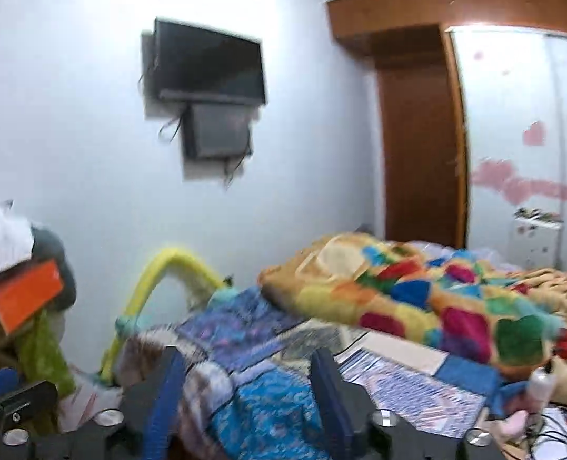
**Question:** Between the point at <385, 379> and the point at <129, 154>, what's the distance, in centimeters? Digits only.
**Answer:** 129.8

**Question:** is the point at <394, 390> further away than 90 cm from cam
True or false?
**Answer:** False.

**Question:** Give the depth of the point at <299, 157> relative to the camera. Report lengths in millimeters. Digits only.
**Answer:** 2222

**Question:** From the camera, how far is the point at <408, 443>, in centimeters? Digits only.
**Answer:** 6.4

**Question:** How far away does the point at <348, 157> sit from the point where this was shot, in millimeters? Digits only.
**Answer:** 2763

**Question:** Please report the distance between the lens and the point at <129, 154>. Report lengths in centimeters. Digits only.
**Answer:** 129.3

